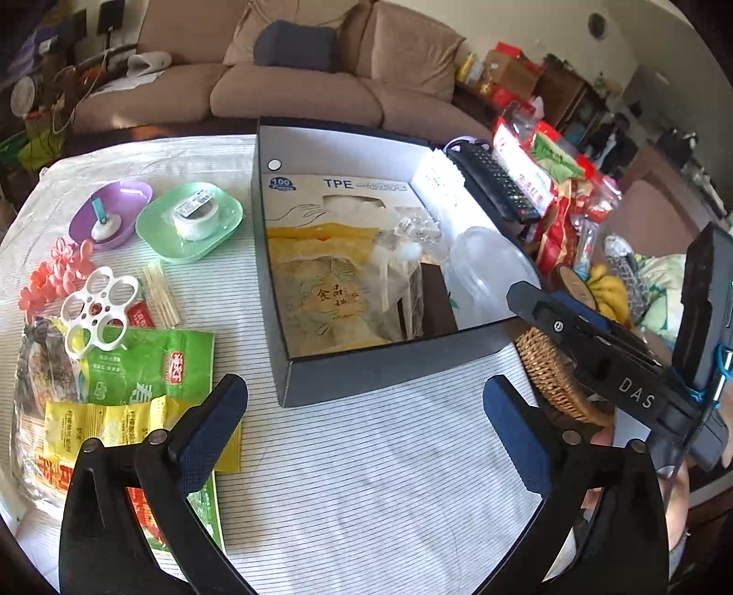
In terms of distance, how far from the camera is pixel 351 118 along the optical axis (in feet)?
2.88

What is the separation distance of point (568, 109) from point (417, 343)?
244.7 cm

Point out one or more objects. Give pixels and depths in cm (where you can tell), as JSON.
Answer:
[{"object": "sofa", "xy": [298, 87], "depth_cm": 78.5}, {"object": "black box", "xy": [367, 373]}, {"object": "TPE glove carton", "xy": [339, 195], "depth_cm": 40.0}, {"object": "green bowl", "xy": [190, 224], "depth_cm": 27.4}, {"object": "brown carton", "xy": [435, 300], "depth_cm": 26.5}, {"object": "clear bag", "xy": [403, 256]}]

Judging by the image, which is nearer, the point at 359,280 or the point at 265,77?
the point at 359,280

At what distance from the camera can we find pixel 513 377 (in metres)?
0.32

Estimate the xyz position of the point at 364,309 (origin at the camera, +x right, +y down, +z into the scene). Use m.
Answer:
(0.000, 0.013, 0.266)

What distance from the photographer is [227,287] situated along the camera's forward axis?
0.28 meters

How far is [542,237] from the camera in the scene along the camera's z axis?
374mm

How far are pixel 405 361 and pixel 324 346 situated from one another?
7.1cm

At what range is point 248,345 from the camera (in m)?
0.25

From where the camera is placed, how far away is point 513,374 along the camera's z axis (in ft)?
1.06

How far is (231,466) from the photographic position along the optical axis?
7.09 inches

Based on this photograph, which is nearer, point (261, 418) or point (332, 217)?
point (261, 418)

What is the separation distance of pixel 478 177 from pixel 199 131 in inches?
35.86

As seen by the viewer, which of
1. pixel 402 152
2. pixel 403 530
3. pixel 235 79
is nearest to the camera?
pixel 403 530

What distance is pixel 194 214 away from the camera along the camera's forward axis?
0.922ft

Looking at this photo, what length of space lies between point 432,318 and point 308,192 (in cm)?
25.2

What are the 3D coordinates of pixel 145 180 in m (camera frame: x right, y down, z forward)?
(-0.348, -0.183, 0.322)
